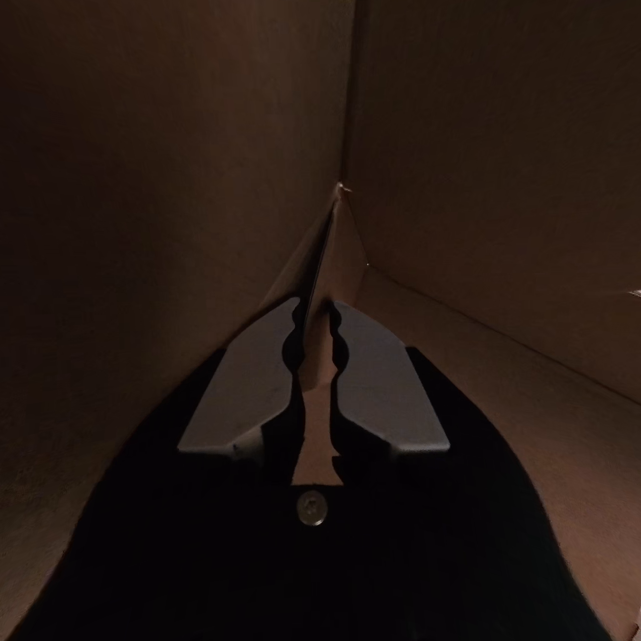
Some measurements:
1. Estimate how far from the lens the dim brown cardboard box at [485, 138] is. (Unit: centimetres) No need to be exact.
Around 6cm.
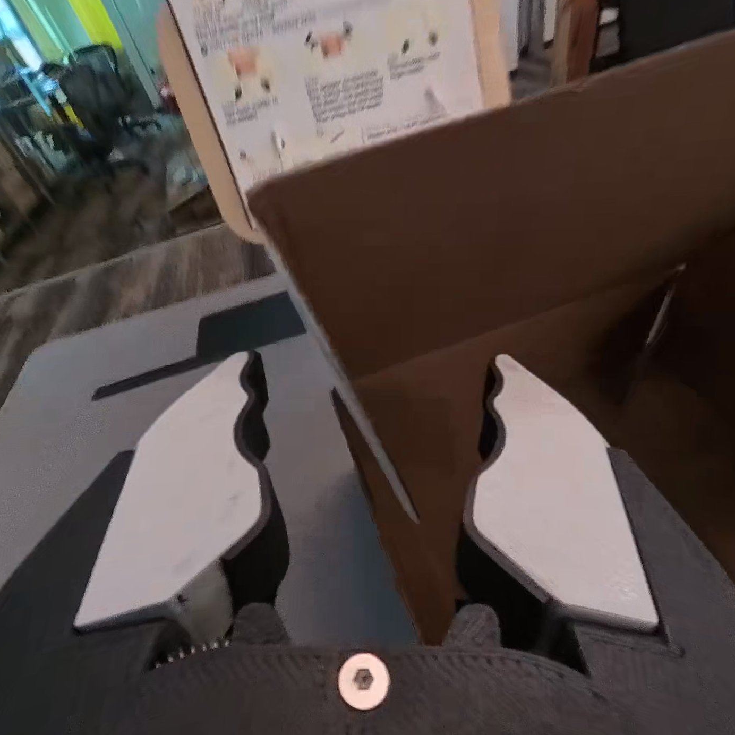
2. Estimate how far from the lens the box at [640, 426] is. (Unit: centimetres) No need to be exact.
Around 36cm.
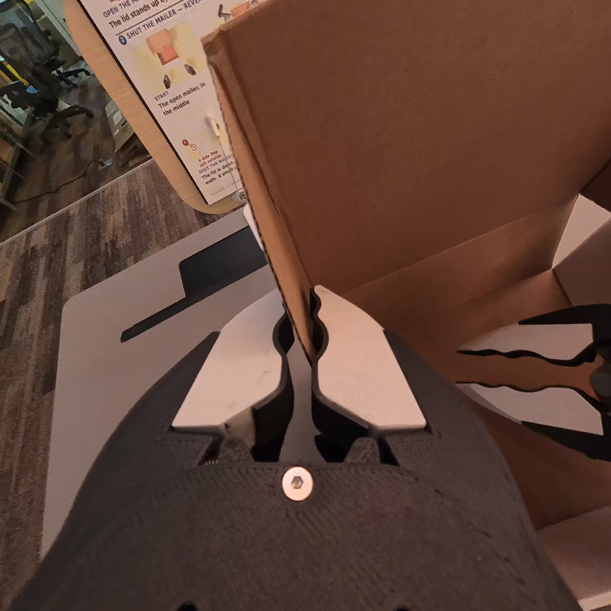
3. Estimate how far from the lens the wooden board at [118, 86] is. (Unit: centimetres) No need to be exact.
Around 27cm.
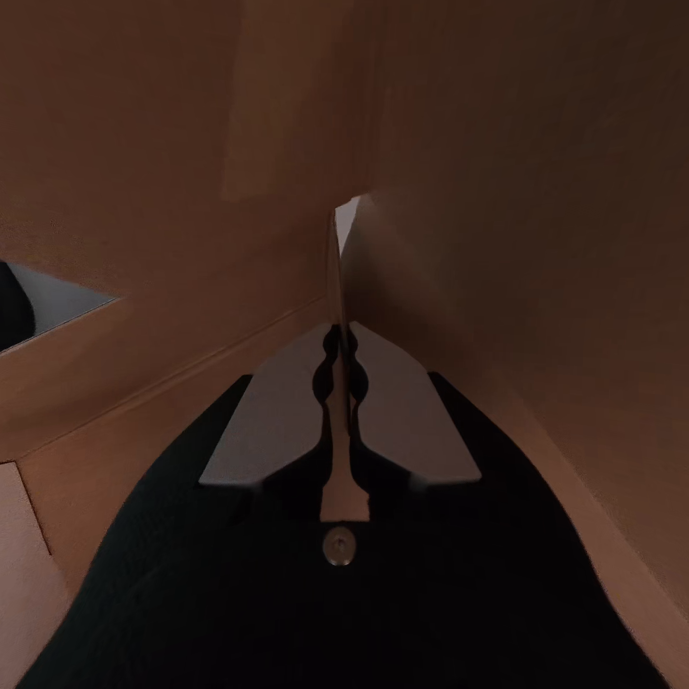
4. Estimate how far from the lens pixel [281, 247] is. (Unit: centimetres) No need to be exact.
Around 13cm.
